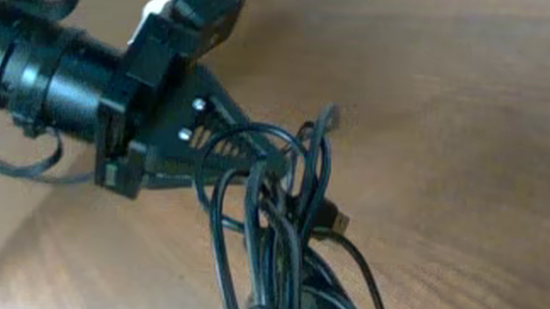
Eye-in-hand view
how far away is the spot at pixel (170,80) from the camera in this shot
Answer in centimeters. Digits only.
29.5
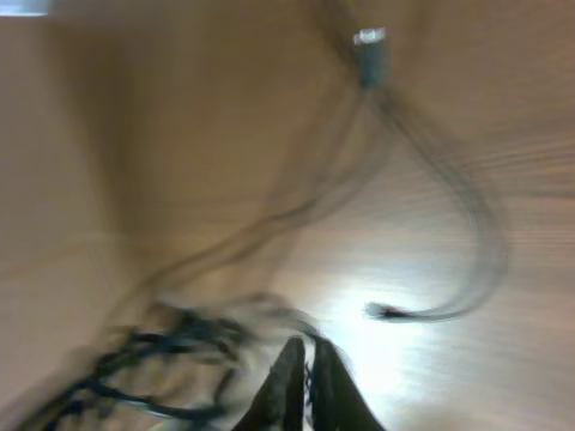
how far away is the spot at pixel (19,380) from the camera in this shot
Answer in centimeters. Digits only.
68.0
